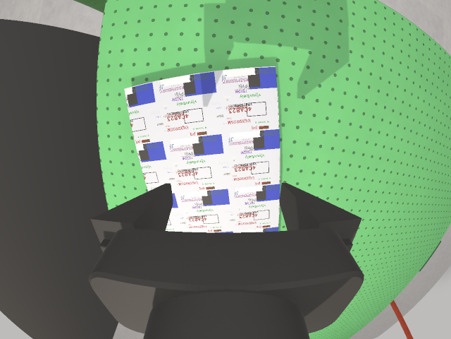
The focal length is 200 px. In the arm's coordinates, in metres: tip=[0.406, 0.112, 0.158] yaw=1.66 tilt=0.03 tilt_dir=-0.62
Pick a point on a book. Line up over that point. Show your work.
Book: pixel (212, 147)
Where the gripper would land: (227, 157)
Gap right in the picture ≈ -0.017 m
Gap up in the picture ≈ 0.011 m
Picture right, in the arm's axes = (cos(yaw), sin(yaw)) = (cos(1.66), sin(1.66)) = (-0.089, 0.996)
Picture up, in the arm's axes = (-sin(yaw), cos(yaw)) = (-0.996, -0.089)
Move = gap right · picture right + gap up · picture up = -0.017 · (-0.089, 0.996) + 0.011 · (-0.996, -0.089) = (-0.009, -0.018) m
Goal = tip + move = (0.406, 0.112) + (-0.009, -0.018) = (0.397, 0.094) m
Length of the move = √((-0.009)² + (-0.018)²) = 0.02012 m
Lined up before the move (within 0.02 m)? 0.02012 ≥ 0.02, so no
